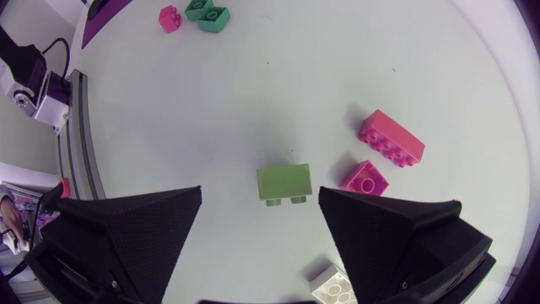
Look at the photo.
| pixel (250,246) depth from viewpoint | 6.4 inches. |
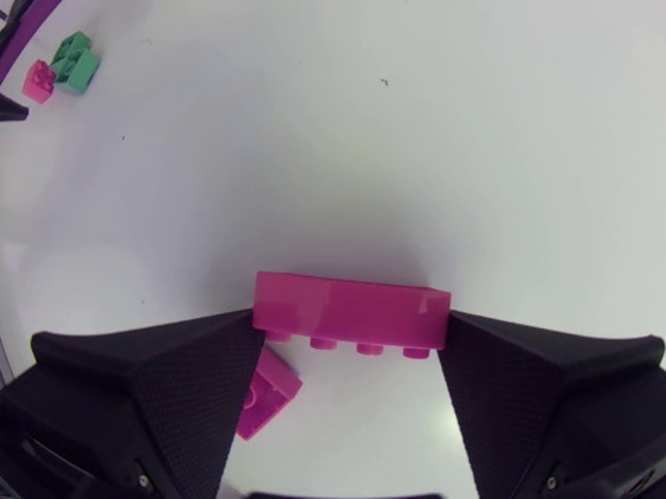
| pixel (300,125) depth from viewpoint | 5.4 inches. |
